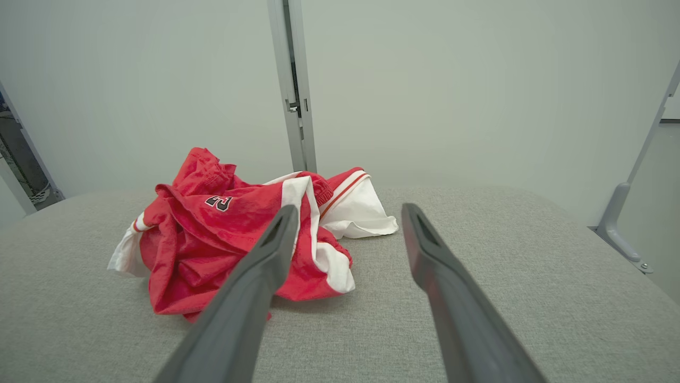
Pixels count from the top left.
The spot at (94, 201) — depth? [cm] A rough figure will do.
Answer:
I'd say 53 cm.
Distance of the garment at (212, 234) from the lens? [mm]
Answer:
It's about 255 mm away.
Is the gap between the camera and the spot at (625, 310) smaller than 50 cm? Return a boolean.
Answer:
True
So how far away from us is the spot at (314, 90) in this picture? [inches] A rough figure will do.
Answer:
I'd say 28 in.
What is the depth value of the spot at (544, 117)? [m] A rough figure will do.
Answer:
About 0.70 m.
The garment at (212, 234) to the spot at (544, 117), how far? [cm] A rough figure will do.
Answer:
They're about 85 cm apart.
